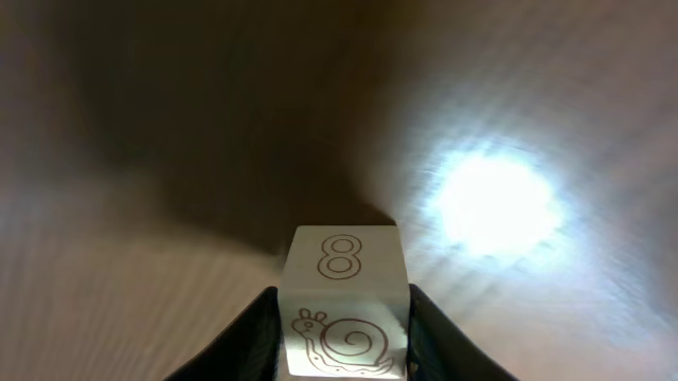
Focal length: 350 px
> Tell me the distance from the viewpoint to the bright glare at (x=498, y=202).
approx. 97 millimeters
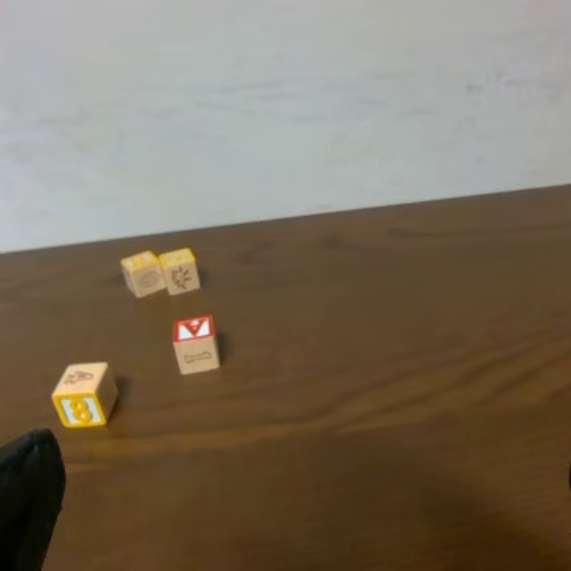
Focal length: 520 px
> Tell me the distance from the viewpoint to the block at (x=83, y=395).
approx. 333 millimeters
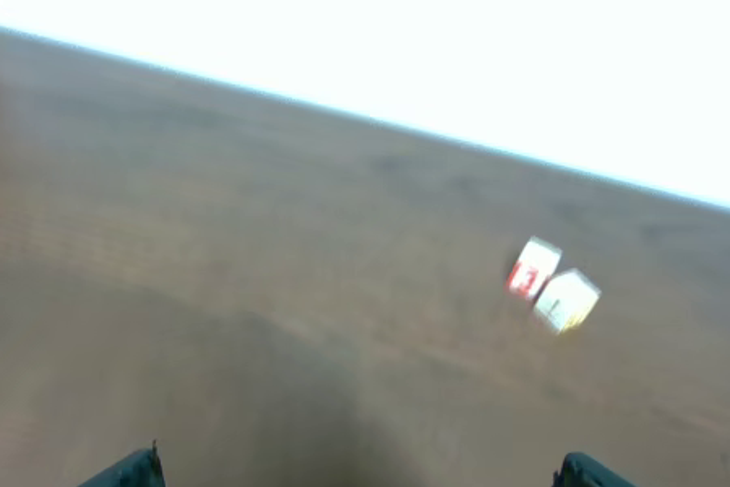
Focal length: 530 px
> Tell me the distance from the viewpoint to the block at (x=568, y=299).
approx. 407 millimeters
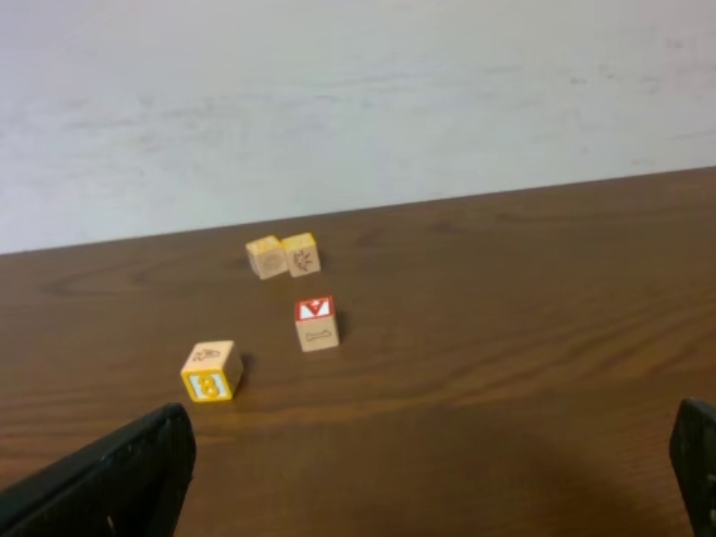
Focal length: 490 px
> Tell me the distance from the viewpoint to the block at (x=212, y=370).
approx. 332 millimeters
